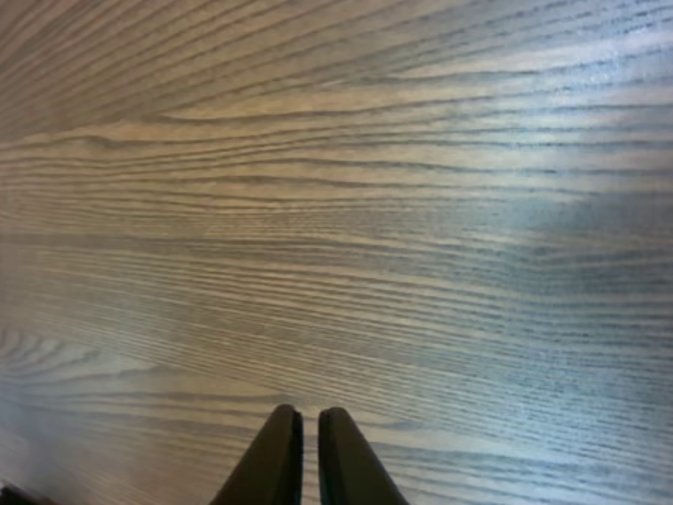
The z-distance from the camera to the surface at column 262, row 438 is 8 cm.
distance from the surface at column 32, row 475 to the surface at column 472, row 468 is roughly 47 cm
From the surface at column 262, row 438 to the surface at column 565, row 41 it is 17 cm.
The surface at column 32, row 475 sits 48 cm from the camera.
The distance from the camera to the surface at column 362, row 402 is 25 cm.
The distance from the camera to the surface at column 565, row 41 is 17 cm.
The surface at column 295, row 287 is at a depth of 26 cm.
